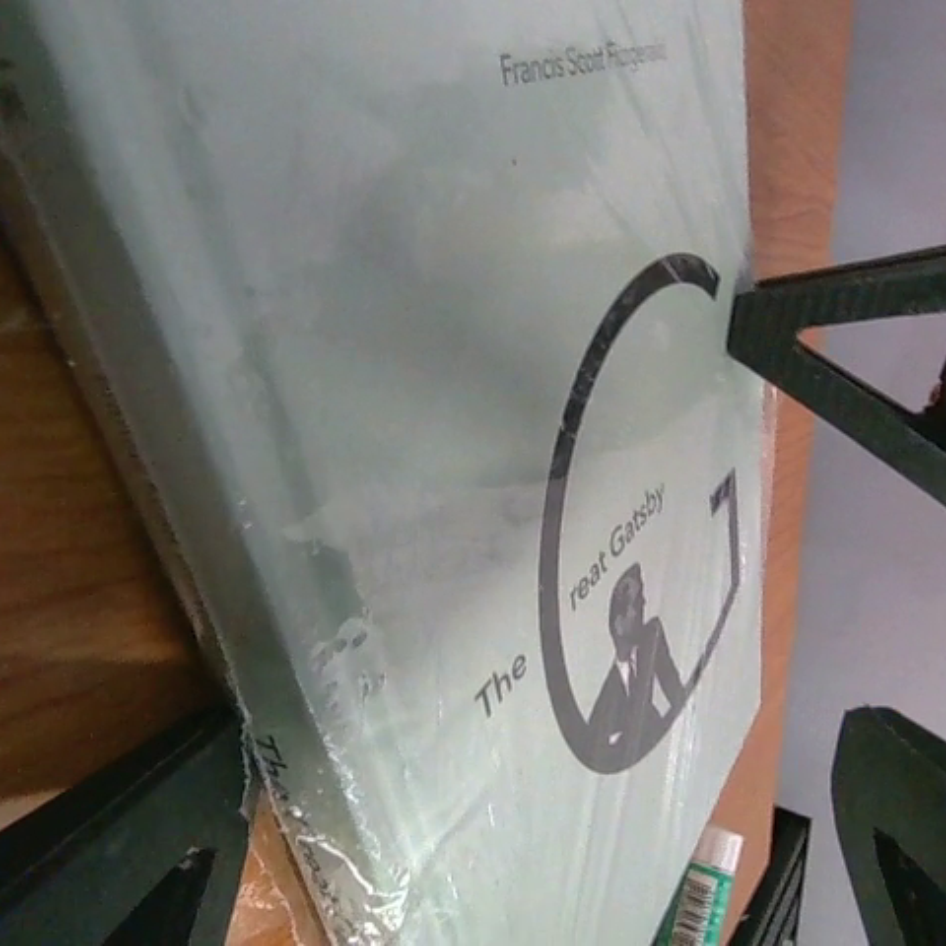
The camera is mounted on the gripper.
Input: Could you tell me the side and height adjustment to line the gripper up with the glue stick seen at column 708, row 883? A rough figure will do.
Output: 54 millimetres to the right and 153 millimetres down
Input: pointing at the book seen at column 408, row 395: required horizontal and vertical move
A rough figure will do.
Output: 16 millimetres to the left and 42 millimetres up
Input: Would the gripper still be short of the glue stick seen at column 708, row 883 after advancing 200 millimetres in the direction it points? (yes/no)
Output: no
